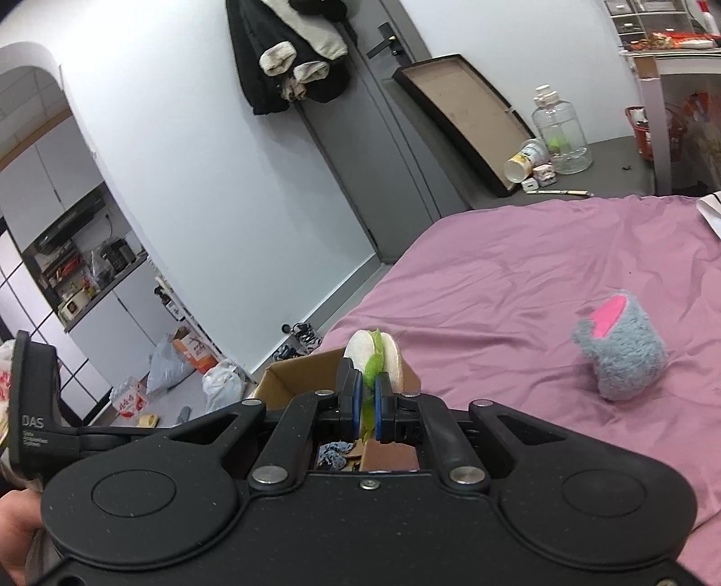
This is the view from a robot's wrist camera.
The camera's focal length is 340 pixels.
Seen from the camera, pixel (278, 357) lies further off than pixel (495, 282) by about 33.5 inches.
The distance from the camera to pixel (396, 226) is 63.0 inches.
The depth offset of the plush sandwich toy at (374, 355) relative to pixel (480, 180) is -25.1 inches.
